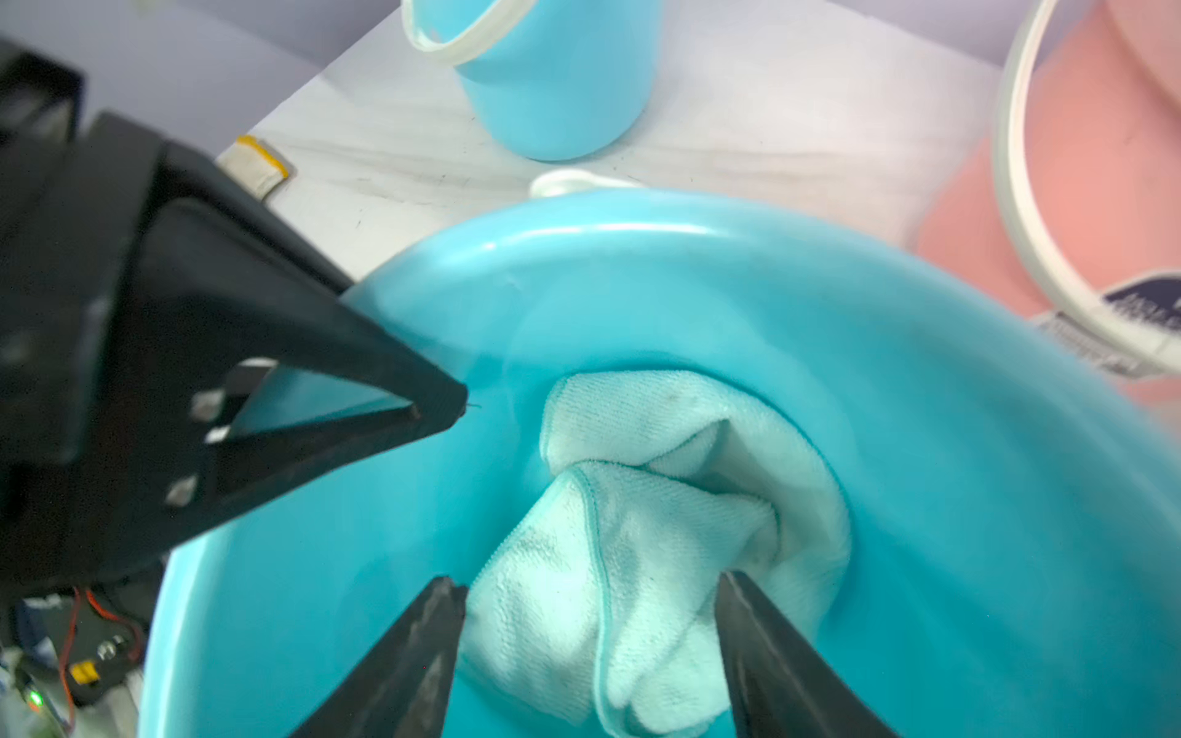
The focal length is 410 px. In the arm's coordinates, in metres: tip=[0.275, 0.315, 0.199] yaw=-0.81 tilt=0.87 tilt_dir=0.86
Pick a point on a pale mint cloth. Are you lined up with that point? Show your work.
Pale mint cloth: pixel (645, 531)
Going straight down, the gripper lands at: (610, 576)
Offset right in the picture ≈ 0.015 m
Offset up in the picture ≈ 0.017 m
Picture right, in the arm's axes = (cos(yaw), sin(yaw)) = (cos(-0.81), sin(-0.81)) = (0.689, -0.724)
Picture up, in the arm's axes = (-sin(yaw), cos(yaw)) = (0.724, 0.689)
Move = offset right · picture right + offset up · picture up = 0.015 · (0.689, -0.724) + 0.017 · (0.724, 0.689) = (0.023, 0.001) m
New position = tip + move = (0.275, 0.315) + (0.023, 0.001) = (0.298, 0.316) m
Length of the move = √(0.023² + 0.001²) = 0.023 m
Lined up (within 0.02 m)? 0.023 ≥ 0.02, so no
